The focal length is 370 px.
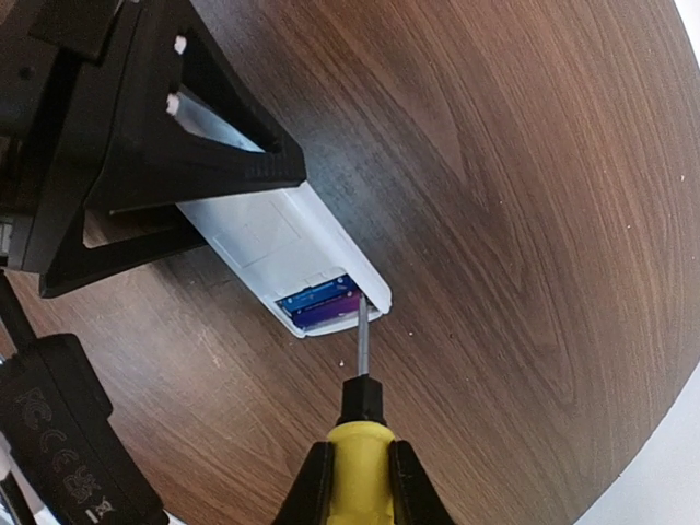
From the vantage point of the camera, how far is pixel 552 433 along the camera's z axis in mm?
275

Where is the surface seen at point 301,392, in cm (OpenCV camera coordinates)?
(-2.9, 7.1, 19.1)

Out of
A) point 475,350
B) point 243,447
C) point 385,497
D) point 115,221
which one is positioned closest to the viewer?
point 385,497

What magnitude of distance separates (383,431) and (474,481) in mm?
232

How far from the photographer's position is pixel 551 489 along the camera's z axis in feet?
0.998

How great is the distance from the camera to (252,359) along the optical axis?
0.587ft

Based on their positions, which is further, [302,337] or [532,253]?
[532,253]

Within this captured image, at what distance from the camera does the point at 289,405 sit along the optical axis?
19.0 centimetres

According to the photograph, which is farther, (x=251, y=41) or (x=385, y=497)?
(x=251, y=41)

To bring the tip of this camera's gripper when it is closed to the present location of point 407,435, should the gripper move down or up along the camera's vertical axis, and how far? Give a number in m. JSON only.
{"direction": "down", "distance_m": 0.058}

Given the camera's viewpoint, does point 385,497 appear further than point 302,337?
No

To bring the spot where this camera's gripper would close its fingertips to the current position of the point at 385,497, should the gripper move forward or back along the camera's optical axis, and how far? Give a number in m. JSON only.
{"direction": "back", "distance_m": 0.028}

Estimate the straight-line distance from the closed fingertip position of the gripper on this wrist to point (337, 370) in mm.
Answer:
104

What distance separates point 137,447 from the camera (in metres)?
0.167

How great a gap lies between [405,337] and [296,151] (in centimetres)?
12.5

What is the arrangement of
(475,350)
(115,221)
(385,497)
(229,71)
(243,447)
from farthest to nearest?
(475,350), (243,447), (115,221), (229,71), (385,497)

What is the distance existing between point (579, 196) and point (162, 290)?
26.8 centimetres

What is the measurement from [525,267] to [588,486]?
1.151 feet

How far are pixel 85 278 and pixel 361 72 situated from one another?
0.501 feet

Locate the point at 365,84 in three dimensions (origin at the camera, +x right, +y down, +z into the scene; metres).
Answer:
(0.005, -0.087, 0.171)

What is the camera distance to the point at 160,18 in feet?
0.204

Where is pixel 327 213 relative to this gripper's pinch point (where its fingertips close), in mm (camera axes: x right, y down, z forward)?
(-12, -71, 42)

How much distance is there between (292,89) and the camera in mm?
161

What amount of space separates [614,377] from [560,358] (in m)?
0.112

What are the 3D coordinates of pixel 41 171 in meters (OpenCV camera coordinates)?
(-0.059, -0.017, 0.050)

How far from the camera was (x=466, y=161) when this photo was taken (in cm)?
19.6

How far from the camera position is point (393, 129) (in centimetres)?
18.0
